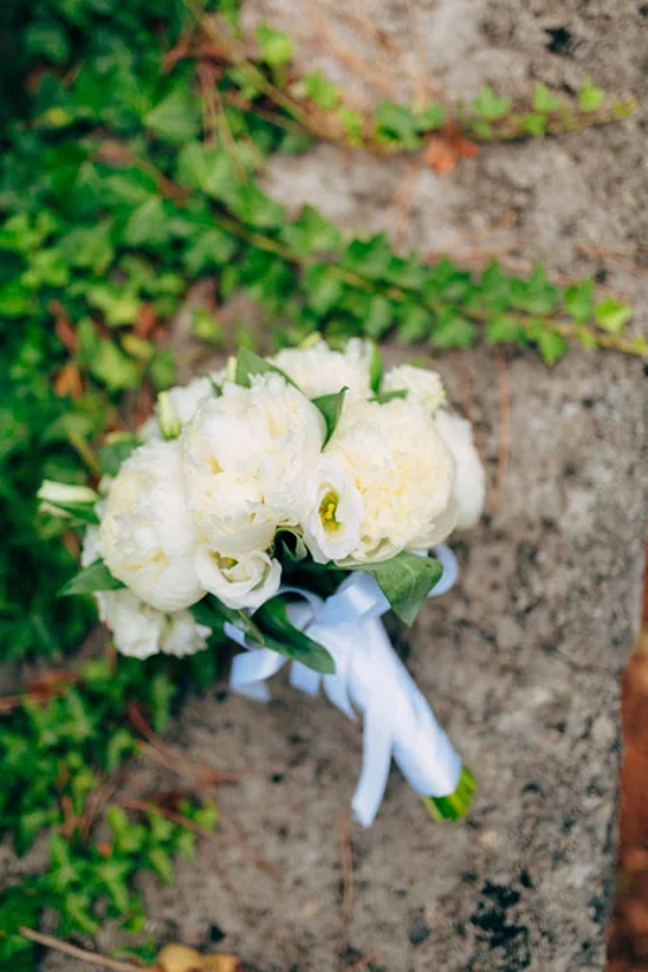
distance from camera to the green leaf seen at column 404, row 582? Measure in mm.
The green leaf seen at column 404, row 582 lies at roughly 591 mm from the camera.
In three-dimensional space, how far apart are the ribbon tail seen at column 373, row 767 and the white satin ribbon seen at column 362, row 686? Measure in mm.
The distance separating the ribbon tail seen at column 373, row 767 and the white satin ribbon seen at column 362, row 686 is roughly 57 mm.
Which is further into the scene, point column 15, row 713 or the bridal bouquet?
When point column 15, row 713 and the bridal bouquet are compared by camera distance, the farther is point column 15, row 713.
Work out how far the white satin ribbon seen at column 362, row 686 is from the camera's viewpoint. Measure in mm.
The distance from the camera to the white satin ribbon seen at column 362, row 686 comes out to 689 mm.
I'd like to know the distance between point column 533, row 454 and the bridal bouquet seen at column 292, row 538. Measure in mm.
The actual distance between point column 533, row 454 and the bridal bouquet seen at column 292, row 538 is close to 279 mm.
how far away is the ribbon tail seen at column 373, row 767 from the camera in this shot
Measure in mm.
The camera is separated from the ribbon tail seen at column 373, row 767 by 699 mm.
